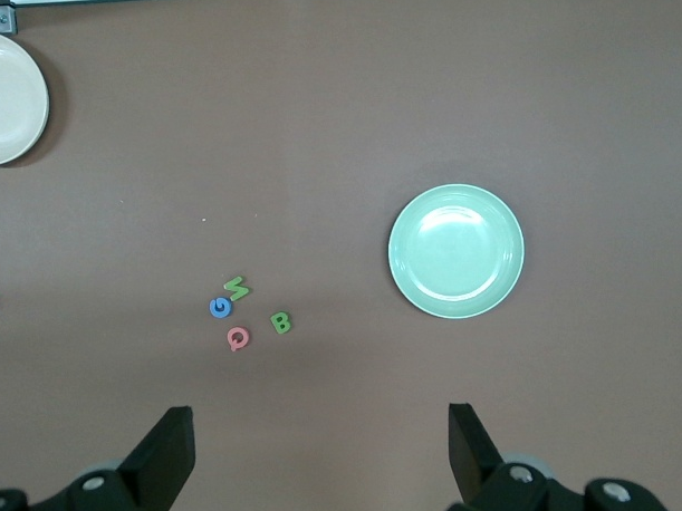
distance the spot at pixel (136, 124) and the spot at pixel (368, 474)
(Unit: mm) 660 millimetres
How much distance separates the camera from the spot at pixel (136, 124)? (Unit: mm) 673 millimetres
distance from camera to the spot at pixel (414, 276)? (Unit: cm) 65.5 centimetres
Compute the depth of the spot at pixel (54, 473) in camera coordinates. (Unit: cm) 71.2 centimetres
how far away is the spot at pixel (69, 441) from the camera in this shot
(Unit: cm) 70.8 centimetres
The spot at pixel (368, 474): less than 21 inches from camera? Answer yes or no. No
